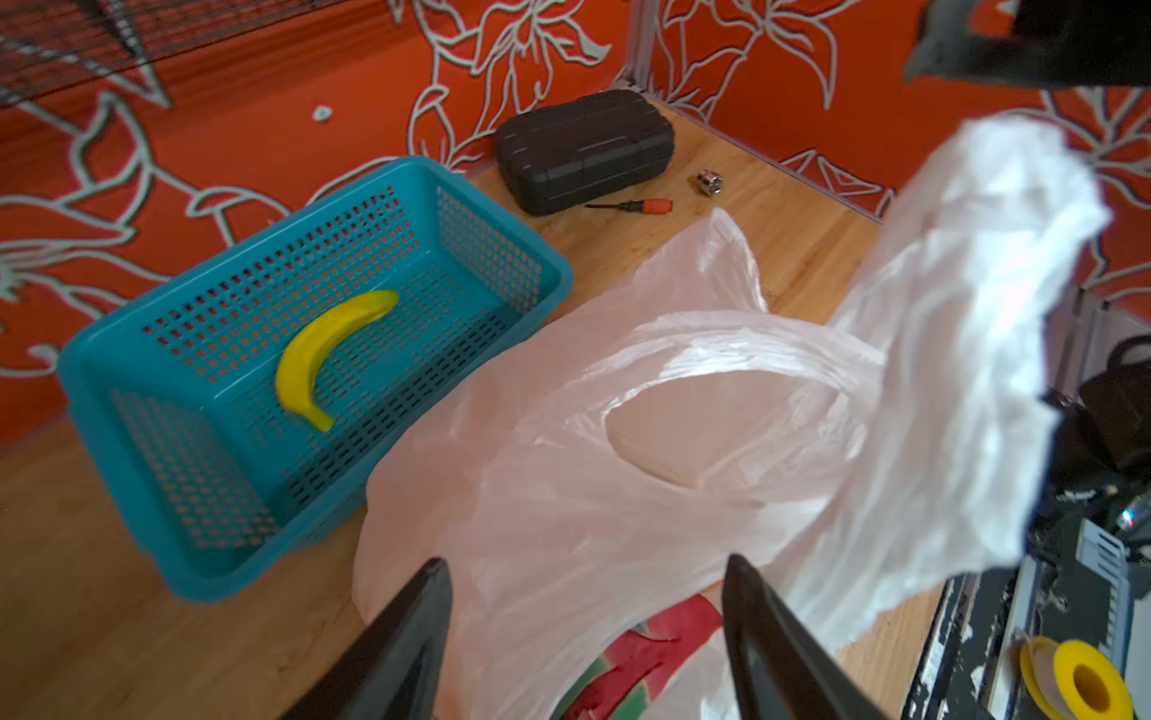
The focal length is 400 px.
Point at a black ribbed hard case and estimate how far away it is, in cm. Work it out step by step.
Pixel: (585, 149)
Edge pixels: (501, 176), (668, 120)
Apparent size = √((668 - 501)² + (176 - 120)²) = 176 px
Physical size ≈ 25.3 cm
Depth = focal length · physical size / apparent size = 400 · 25.3 / 176 = 57.5 cm
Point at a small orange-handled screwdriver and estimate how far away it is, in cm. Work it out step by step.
Pixel: (629, 206)
Edge pixels: (585, 206), (672, 206)
Apparent size = 672 - 585 = 87 px
Physical size ≈ 12.4 cm
Depth = focal length · physical size / apparent size = 400 · 12.4 / 87 = 57.0 cm
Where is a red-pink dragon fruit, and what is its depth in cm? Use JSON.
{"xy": [648, 648], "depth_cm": 26.1}
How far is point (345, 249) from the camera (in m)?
0.445
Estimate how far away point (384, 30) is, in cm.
44.8
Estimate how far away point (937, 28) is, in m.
0.102
